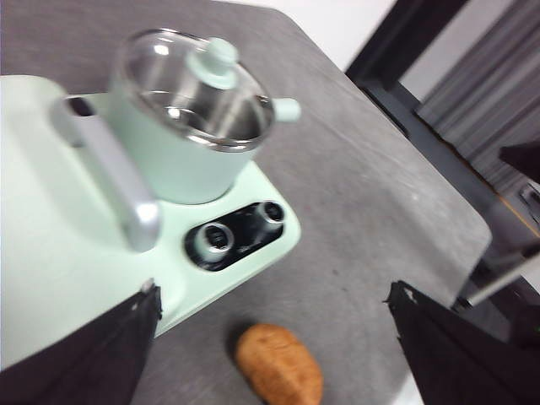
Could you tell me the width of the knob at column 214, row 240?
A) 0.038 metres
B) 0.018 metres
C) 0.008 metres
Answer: A
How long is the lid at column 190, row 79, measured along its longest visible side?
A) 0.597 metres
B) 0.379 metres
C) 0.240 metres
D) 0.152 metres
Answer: D
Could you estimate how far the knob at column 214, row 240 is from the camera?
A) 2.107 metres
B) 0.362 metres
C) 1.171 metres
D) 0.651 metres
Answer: B
